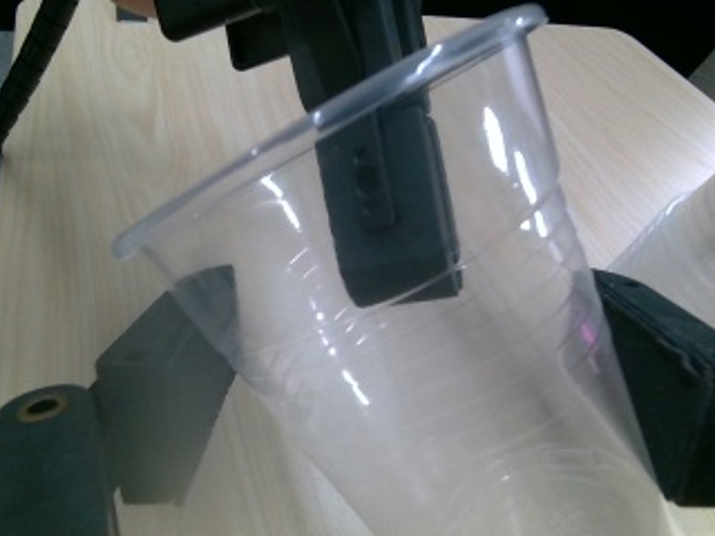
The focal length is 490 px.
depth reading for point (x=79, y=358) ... 19.3 cm
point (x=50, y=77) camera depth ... 29.7 cm
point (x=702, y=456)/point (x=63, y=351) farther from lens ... point (x=63, y=351)
